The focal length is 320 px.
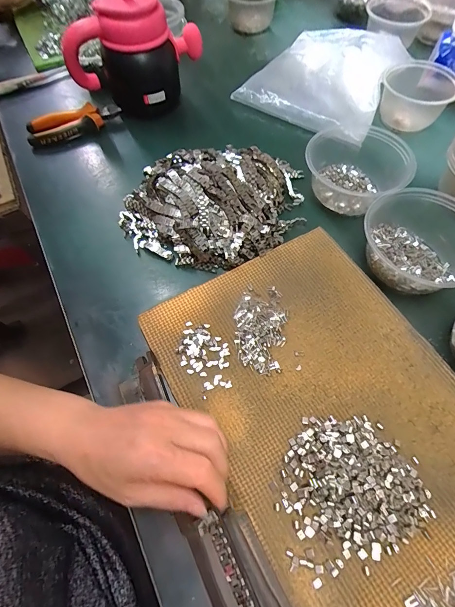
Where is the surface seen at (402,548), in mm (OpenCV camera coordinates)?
(145, 204, 266)

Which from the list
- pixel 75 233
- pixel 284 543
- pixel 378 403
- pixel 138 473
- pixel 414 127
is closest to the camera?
pixel 138 473

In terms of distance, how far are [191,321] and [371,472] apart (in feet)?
0.737

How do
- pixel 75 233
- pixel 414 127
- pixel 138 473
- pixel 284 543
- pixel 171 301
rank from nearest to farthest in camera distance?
pixel 138 473, pixel 284 543, pixel 171 301, pixel 75 233, pixel 414 127

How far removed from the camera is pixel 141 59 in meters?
0.450

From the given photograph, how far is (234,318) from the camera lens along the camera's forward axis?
14.24 inches

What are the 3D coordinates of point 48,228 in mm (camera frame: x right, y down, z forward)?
(-250, -105, 448)

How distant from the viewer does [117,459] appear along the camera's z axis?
232 millimetres

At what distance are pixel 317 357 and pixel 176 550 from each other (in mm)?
218

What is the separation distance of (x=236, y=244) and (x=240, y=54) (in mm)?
471

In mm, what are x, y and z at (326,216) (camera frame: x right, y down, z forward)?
(142, -125, 458)

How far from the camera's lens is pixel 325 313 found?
36.8 centimetres

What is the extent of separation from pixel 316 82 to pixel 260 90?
0.101 m

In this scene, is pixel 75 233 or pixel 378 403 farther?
pixel 75 233

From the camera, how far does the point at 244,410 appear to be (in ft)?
1.043

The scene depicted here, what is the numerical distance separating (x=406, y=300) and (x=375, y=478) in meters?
0.214

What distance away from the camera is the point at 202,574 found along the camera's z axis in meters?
0.254

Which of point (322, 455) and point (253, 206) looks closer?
point (322, 455)

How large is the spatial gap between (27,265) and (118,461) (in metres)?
1.330

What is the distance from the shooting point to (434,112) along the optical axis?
498 millimetres

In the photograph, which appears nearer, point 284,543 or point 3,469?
point 284,543

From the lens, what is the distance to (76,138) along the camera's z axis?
0.521 meters

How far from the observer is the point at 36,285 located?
1277mm
